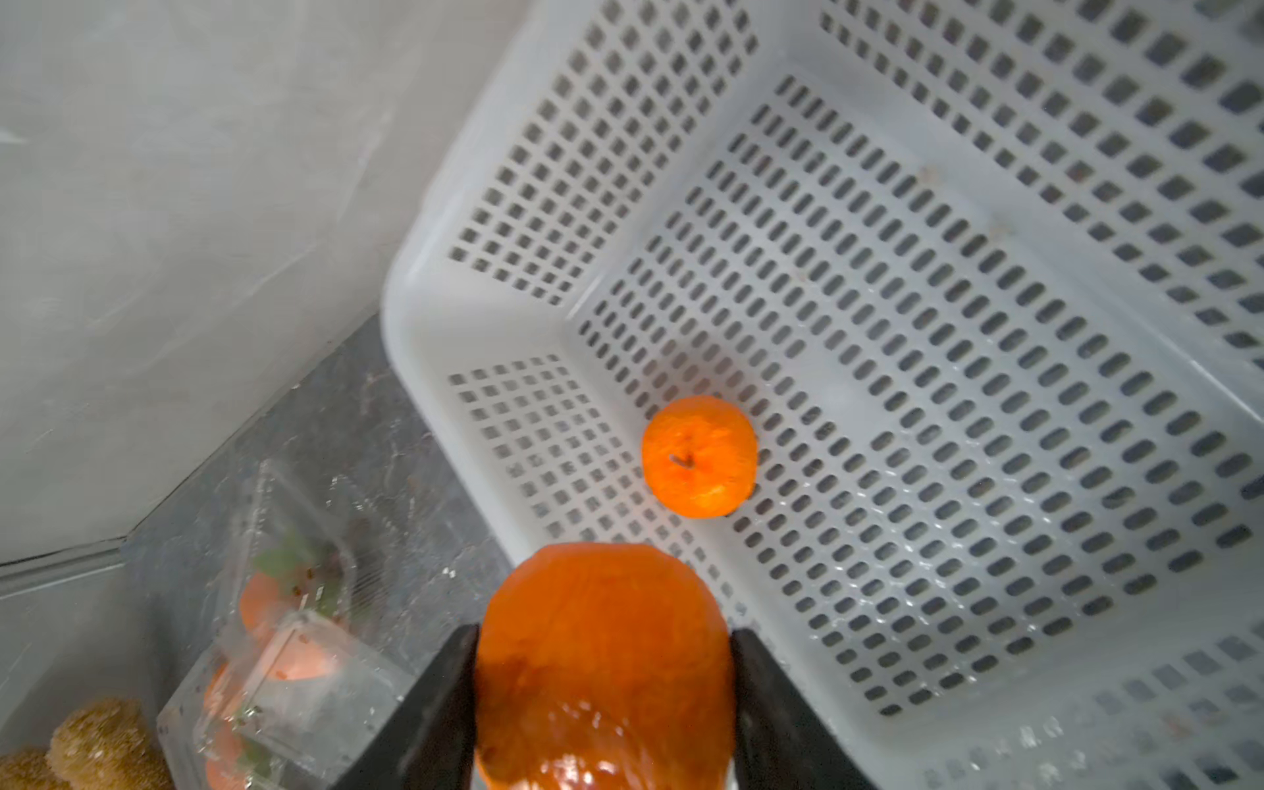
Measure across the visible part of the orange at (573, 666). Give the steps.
Physical span ≈ 4.7 cm
Opposite edges: (475, 666), (733, 666)
Span in the image = 733 - 475 = 258 px
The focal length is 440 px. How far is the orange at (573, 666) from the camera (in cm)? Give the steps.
Depth = focal length × physical span / span in the image = 440 × 4.7 / 258 = 8.0 cm
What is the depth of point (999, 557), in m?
0.197
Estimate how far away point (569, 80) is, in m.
0.180
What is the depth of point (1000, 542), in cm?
19.7
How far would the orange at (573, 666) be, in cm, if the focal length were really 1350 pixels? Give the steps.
Depth = focal length × physical span / span in the image = 1350 × 4.7 / 258 = 24.6 cm
